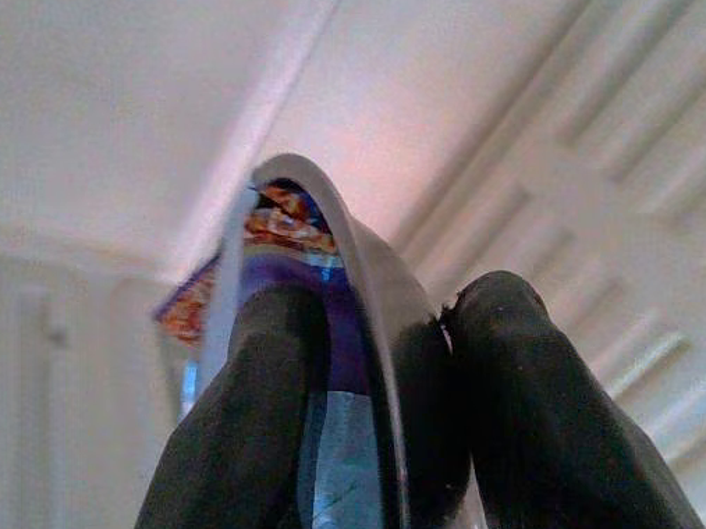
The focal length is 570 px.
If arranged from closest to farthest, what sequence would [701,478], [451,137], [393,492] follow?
[393,492] < [701,478] < [451,137]

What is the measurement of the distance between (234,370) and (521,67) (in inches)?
9.80

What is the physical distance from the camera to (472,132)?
11.40 inches

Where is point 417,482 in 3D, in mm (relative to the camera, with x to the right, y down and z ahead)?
(8, 26, 66)

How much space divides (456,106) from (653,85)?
0.086 m

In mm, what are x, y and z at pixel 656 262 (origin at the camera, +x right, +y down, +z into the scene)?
(119, -1, 219)

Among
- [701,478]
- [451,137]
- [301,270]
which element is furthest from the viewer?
[451,137]

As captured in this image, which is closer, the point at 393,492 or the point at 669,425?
the point at 393,492

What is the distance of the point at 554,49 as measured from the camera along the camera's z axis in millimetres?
267

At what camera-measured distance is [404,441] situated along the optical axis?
0.218 feet

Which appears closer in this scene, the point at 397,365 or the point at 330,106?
the point at 397,365

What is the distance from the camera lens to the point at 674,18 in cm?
22.8

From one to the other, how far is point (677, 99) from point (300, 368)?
0.219 metres

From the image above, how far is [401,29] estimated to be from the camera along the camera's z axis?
9.20 inches

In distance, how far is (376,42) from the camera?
23.3 centimetres

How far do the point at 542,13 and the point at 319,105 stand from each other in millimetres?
110

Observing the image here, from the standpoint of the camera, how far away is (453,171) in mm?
303

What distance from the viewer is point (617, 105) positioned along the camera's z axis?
24.1 cm

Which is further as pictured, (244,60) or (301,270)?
(244,60)

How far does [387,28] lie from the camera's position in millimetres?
231

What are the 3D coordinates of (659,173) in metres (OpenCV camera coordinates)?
(0.122, -0.036, 0.224)

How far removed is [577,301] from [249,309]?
0.194 meters

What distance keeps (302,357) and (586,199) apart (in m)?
0.209
